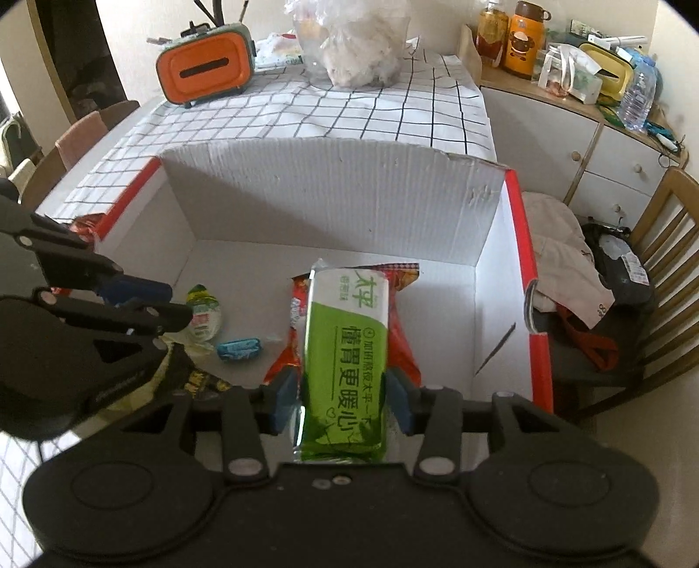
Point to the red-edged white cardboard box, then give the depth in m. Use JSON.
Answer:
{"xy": [331, 192], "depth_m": 0.239}

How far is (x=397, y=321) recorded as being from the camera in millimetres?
216

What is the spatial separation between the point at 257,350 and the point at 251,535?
0.646ft

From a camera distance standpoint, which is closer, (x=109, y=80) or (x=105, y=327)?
(x=105, y=327)

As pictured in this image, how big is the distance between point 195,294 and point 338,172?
0.151 metres

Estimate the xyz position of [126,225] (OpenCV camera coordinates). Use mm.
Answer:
(-166, -55, 205)

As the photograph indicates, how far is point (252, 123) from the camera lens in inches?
17.79

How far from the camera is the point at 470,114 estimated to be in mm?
438

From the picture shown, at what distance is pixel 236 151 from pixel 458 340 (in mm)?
221

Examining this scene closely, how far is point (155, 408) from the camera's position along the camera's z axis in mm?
75

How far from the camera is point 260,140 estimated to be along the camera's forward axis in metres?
0.212

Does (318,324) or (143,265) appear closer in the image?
(318,324)

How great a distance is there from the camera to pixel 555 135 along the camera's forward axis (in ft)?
1.729

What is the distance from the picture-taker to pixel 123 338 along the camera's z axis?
9.8 cm

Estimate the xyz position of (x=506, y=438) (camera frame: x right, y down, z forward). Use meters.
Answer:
(0.038, 0.032, 0.064)

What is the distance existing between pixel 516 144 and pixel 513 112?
3.14 inches

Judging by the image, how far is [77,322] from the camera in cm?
8.6

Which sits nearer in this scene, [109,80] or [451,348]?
[451,348]
